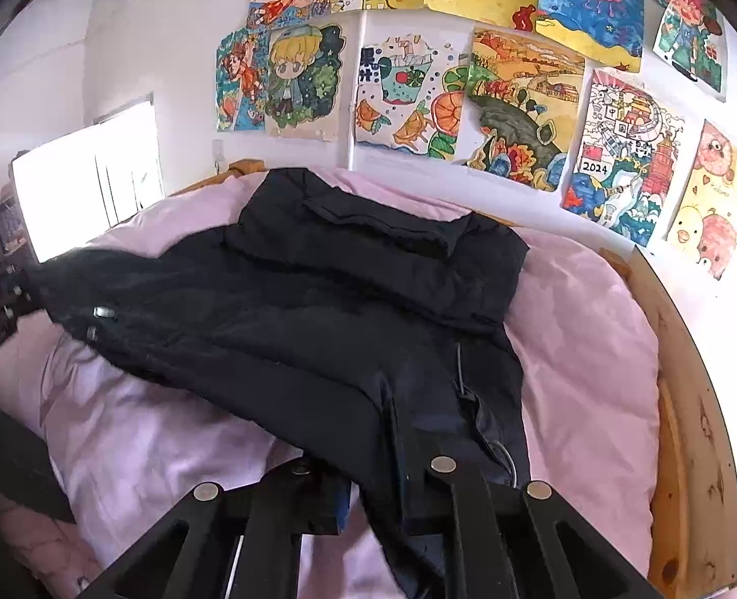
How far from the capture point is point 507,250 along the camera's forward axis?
1.461 feet

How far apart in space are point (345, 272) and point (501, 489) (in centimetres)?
36.5

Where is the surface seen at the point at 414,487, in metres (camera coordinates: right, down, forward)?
(0.011, 0.047, 0.067)

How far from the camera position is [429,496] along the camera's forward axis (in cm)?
6.5

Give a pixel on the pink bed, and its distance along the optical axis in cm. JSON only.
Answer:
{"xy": [588, 337], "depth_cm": 35.2}

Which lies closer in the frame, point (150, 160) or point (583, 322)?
point (583, 322)

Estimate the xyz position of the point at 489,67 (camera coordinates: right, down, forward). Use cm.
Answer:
(26.0, -51.4, 50.3)

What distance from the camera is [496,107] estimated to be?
21.64 inches

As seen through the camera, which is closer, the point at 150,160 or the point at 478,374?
the point at 478,374

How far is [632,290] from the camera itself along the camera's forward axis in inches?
19.45

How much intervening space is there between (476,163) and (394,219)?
33.4 cm

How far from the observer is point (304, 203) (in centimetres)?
50.8

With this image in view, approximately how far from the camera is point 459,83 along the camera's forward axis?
555mm

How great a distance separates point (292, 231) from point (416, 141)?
1.356ft

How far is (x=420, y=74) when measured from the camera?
577mm

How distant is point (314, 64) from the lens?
64.2 cm

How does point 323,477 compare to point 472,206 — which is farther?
point 472,206

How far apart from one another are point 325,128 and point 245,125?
29.1 cm
